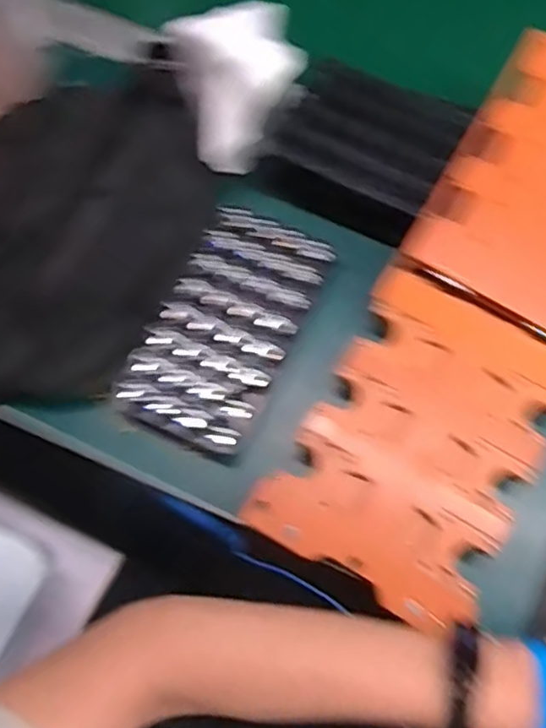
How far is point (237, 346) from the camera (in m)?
0.51
